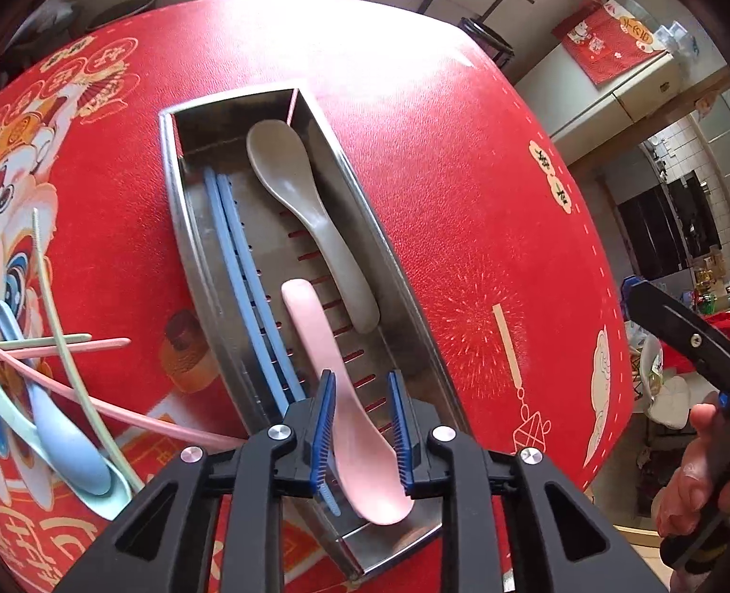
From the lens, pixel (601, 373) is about 267 mm away.
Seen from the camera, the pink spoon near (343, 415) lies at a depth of 142 mm.
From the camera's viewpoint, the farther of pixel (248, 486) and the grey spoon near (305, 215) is the grey spoon near (305, 215).
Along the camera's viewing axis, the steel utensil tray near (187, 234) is 111 mm out.
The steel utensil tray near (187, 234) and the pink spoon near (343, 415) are 116 mm apart.
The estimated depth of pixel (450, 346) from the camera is 192 mm.
